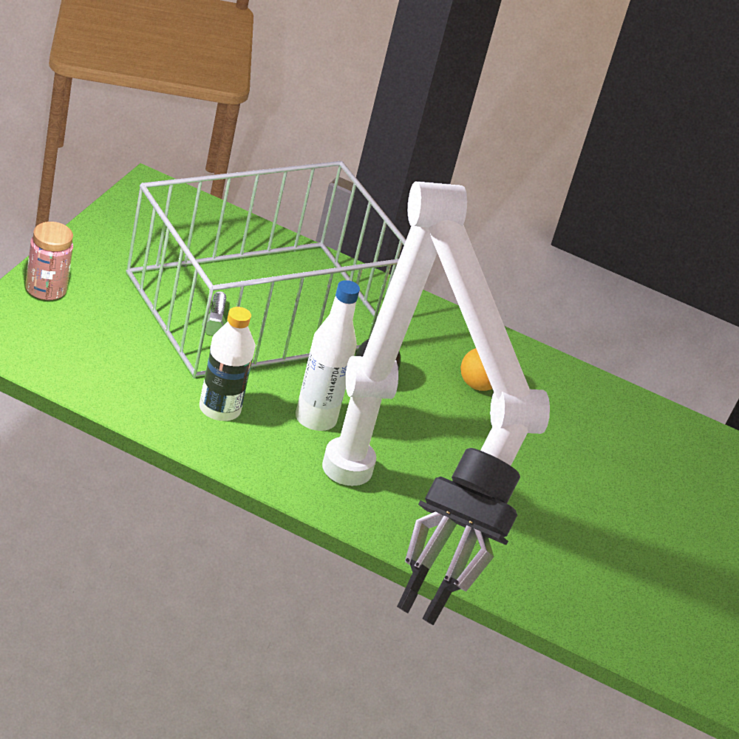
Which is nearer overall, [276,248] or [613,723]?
[276,248]

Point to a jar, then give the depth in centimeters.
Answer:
(49, 261), 280.0 centimeters

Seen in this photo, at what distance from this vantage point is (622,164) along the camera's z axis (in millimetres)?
4726

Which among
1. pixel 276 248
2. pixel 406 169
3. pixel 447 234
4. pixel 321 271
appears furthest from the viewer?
pixel 406 169

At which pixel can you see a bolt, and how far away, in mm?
(216, 314), 2857 mm

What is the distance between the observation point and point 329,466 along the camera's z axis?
2.665 metres

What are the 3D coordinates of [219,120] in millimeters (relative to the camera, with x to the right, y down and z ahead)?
(-364, -606, 4772)

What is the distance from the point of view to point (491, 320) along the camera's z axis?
92.57 inches

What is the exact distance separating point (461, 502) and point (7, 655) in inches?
56.47

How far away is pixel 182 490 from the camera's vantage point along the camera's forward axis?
3952 mm

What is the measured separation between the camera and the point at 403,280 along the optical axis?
2424mm

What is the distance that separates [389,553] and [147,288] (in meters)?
0.611

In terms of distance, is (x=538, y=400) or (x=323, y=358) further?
(x=323, y=358)

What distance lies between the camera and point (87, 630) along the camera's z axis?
3.606 metres

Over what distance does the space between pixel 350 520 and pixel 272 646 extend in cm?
110.8

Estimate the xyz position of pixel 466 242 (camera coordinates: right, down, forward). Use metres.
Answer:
(0.116, -0.152, 2.342)

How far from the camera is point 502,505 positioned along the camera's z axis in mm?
2329

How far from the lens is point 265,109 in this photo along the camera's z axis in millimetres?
5154

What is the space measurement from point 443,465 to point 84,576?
1.186 m
